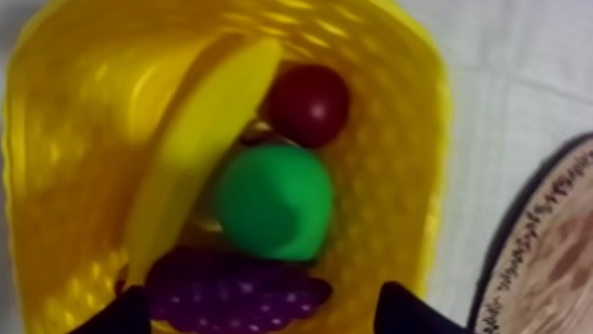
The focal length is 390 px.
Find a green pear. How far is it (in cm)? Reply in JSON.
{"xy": [274, 203], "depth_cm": 20.9}
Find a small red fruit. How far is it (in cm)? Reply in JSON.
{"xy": [310, 105], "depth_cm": 21.4}
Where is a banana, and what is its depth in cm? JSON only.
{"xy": [194, 145], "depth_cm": 21.9}
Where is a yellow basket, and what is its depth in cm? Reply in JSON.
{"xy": [68, 185], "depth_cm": 17.8}
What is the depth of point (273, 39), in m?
0.207
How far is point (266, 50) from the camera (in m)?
0.211
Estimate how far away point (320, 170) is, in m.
0.220
